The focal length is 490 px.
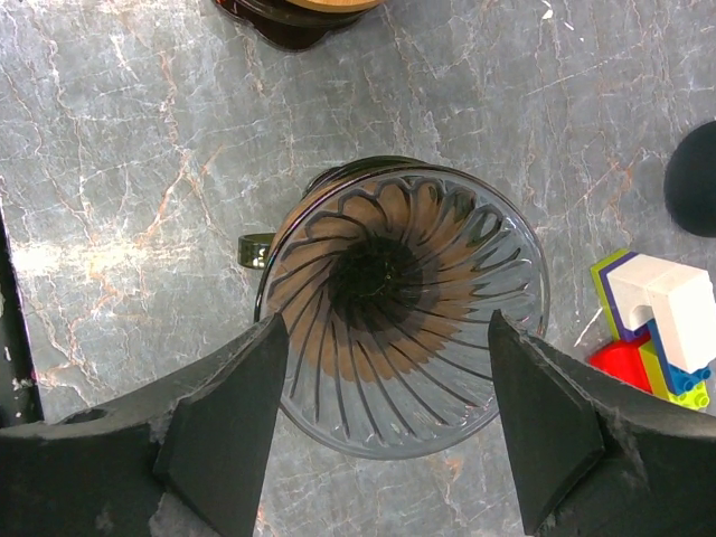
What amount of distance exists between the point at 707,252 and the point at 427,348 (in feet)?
1.011

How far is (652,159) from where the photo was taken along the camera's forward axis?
1.144 feet

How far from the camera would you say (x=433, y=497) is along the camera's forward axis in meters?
0.374

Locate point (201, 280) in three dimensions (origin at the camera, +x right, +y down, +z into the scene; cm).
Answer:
(-9.5, 0.7, 30.4)

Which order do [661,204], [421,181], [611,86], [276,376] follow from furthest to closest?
[661,204]
[611,86]
[421,181]
[276,376]

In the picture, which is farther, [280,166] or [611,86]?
[611,86]

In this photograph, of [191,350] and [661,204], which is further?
[661,204]

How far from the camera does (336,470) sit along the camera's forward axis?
0.351 metres

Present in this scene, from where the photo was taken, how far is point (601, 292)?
35.9cm

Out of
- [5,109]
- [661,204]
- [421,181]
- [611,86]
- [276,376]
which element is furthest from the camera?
[661,204]

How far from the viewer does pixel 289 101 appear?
0.291m

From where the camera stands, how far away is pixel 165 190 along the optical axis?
289 millimetres

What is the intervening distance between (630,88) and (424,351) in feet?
0.861

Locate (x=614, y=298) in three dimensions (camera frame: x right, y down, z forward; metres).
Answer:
(0.191, 0.022, 0.344)

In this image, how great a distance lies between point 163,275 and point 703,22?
0.413m

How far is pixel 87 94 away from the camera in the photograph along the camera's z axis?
0.271 m

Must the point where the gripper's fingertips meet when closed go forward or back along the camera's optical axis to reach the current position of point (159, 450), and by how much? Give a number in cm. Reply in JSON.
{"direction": "back", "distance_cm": 7.9}

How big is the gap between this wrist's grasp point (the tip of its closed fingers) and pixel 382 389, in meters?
0.064

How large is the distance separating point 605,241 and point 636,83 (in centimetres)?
11.5

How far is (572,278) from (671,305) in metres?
0.079

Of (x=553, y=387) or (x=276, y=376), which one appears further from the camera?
(x=276, y=376)

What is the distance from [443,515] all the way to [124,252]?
0.996 feet

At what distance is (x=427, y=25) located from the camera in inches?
11.69

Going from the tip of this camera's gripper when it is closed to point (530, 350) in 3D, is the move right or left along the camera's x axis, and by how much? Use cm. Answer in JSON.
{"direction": "right", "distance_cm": 3.0}

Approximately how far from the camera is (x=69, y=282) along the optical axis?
290mm

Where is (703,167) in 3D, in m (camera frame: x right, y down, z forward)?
(0.248, -0.073, 0.328)

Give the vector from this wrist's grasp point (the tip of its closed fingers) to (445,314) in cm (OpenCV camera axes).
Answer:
(3.2, 0.4, 7.3)
